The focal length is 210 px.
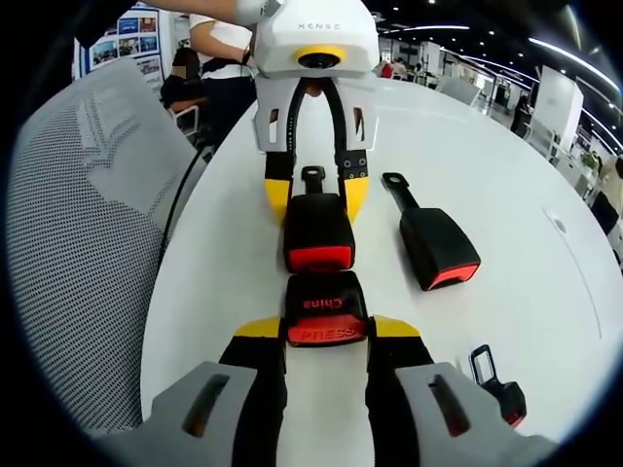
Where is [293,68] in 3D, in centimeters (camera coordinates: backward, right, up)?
(-10.2, -1.6, 10.6)

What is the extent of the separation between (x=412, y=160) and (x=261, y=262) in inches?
10.24

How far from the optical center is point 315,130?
0.357m

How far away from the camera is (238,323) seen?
12.9 cm

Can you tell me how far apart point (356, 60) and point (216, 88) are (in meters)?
1.034

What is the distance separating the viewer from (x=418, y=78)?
327.4cm

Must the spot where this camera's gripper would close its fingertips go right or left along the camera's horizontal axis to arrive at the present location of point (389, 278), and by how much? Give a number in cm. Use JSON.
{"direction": "right", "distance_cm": 5.1}

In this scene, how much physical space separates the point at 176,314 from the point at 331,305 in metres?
0.126

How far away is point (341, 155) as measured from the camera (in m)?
0.156

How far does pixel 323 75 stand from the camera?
0.119m

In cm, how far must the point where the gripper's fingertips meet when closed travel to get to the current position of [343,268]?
4.6

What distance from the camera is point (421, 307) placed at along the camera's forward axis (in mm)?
134

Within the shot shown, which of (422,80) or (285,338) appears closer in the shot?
(285,338)

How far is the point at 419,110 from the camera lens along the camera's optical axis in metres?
0.508

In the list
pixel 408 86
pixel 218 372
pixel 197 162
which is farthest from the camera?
pixel 408 86

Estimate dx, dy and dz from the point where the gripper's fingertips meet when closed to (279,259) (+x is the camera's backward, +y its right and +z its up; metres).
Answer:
(-0.042, -0.036, 0.040)

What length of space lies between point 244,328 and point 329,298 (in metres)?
0.053

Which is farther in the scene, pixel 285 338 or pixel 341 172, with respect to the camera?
pixel 341 172

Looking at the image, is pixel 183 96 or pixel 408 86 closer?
pixel 408 86

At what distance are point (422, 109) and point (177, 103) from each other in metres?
1.851

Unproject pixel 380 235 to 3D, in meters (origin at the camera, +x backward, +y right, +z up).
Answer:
(-0.183, 0.055, -0.003)

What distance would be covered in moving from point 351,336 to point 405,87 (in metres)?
1.302

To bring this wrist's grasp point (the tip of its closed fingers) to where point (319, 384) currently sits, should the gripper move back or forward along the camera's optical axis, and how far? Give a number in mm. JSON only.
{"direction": "back", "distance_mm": 23}

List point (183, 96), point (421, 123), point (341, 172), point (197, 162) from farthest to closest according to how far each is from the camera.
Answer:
point (183, 96) → point (421, 123) → point (197, 162) → point (341, 172)

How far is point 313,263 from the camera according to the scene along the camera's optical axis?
0.148 meters

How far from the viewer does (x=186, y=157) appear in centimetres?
25.6

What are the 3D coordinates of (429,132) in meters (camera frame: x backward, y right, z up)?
(-0.372, 0.244, 0.220)
